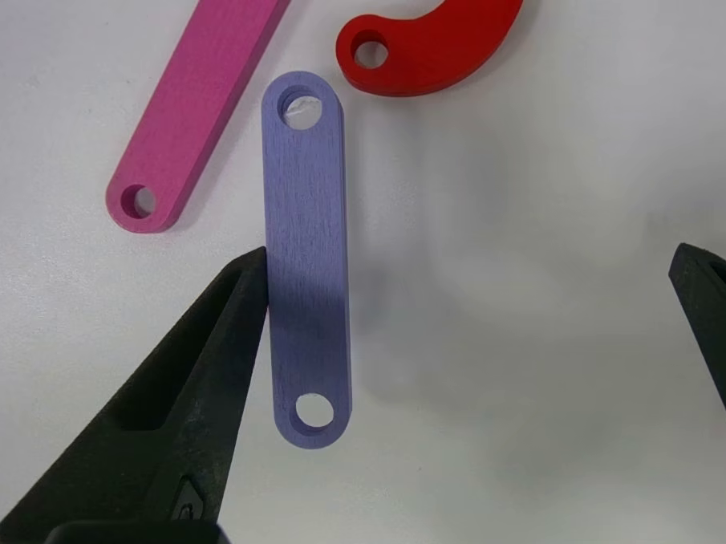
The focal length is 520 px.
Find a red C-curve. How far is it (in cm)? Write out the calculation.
Location: (430, 48)
Edge pixels: (339, 64), (507, 34)
Size in pixels = √((507 - 339)² + (64 - 34)²) = 171 px
Physical size ≈ 4.5 cm
Depth = focal length · physical size / size in pixels = 520 · 4.5 / 171 = 13.7 cm
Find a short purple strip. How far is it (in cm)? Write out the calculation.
Location: (306, 257)
Edge pixels: (301, 71), (311, 448)
Size in pixels = √((311 - 301)² + (448 - 71)²) = 377 px
Physical size ≈ 8.6 cm
Depth = focal length · physical size / size in pixels = 520 · 8.6 / 377 = 11.9 cm
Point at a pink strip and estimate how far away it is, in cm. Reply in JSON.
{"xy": [197, 113], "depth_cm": 13.6}
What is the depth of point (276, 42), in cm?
14.1
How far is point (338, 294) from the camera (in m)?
0.12
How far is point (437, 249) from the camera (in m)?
0.15
